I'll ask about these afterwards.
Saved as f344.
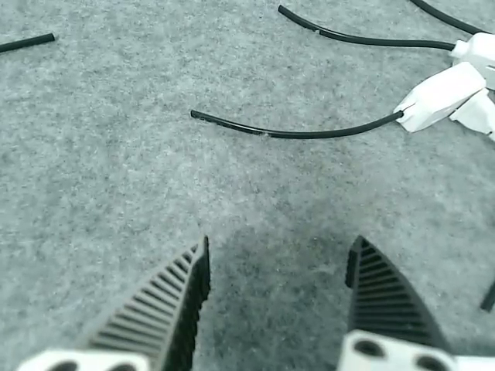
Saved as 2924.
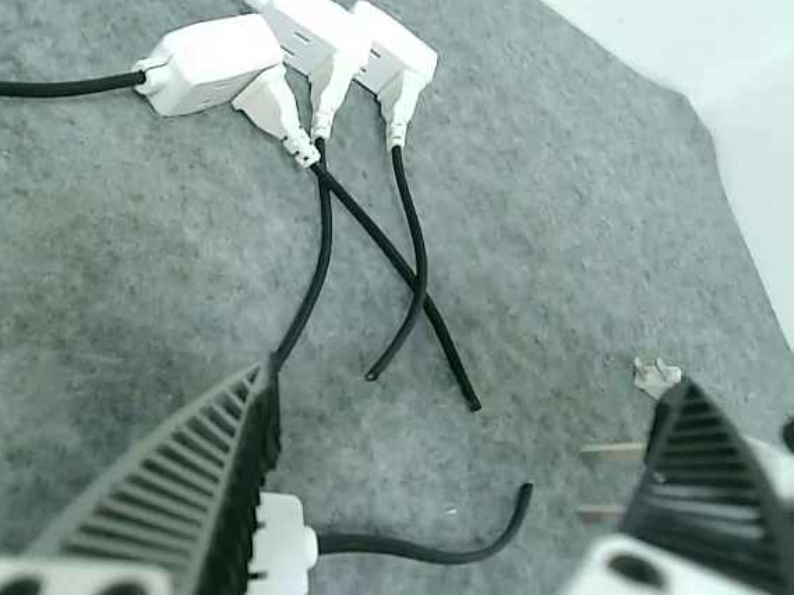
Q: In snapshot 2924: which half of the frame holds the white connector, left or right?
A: left
